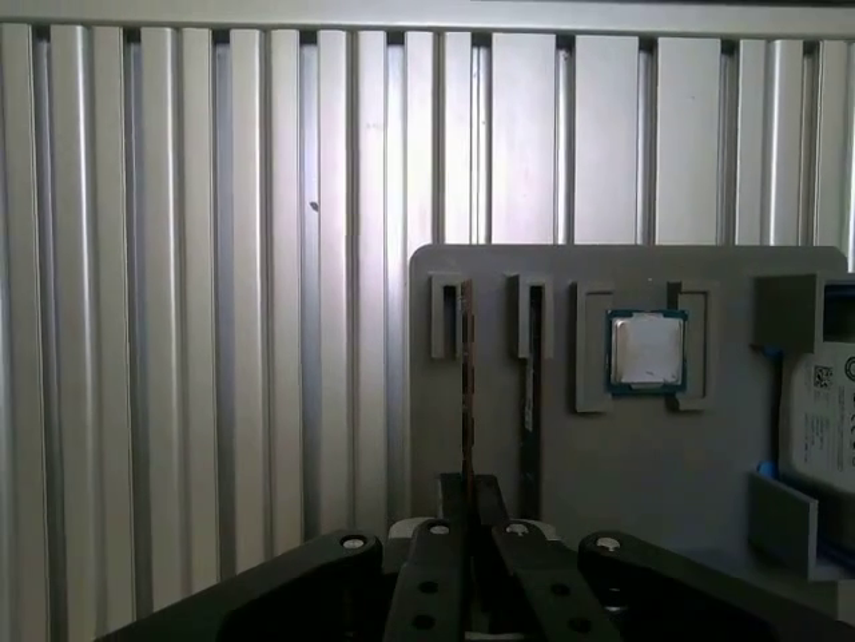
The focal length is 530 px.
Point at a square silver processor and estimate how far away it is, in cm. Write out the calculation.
Position in the image: (645, 337)
Edge pixels: (647, 312), (647, 387)
Apparent span = 387 − 312 = 75 px
Physical span ≈ 3.3 cm
Depth = focal length × physical span ÷ apparent span = 530 × 3.3 ÷ 75 = 23.3 cm
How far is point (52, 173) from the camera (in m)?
0.24
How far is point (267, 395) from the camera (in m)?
0.25
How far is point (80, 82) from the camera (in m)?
0.24
